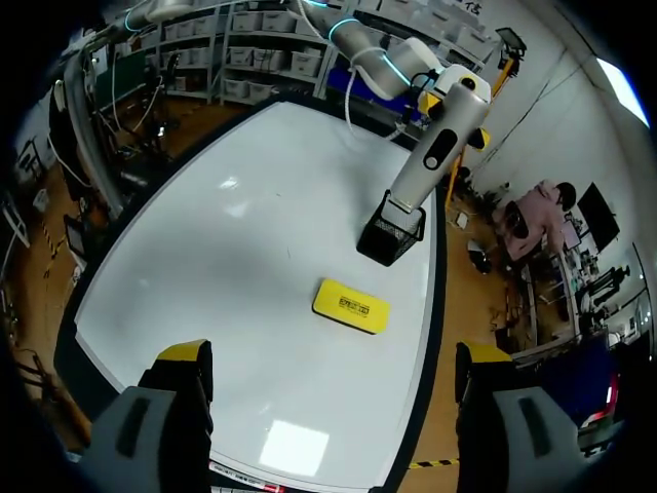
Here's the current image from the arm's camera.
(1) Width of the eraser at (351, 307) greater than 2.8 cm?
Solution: Yes
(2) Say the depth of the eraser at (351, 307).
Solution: 0.300 m
